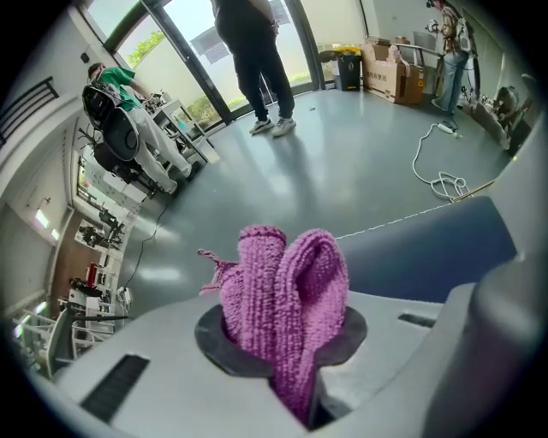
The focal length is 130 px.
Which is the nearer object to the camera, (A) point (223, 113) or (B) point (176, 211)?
(B) point (176, 211)

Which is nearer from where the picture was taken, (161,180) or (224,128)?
(161,180)

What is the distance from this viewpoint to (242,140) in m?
1.282

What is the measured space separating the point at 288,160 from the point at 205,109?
206.1 cm

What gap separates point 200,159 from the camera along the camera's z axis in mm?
1461

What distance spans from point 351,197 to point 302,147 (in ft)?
1.771

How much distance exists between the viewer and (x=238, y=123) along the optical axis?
170.0cm

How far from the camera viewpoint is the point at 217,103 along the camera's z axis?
5.035ft

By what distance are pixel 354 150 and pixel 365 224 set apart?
0.514 meters

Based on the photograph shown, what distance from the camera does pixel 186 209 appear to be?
41.21 inches

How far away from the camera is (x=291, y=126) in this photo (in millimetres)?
1041

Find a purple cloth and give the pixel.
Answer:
[282, 291]

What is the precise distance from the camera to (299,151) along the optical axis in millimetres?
859

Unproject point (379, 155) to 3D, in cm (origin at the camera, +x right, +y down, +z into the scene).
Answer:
(63.4, -38.5, 62.1)

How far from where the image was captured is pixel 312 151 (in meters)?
0.815

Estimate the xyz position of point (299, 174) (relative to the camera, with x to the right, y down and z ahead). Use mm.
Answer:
(141, -267, 756)

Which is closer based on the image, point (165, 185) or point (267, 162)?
point (267, 162)

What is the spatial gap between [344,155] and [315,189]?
1.075 feet
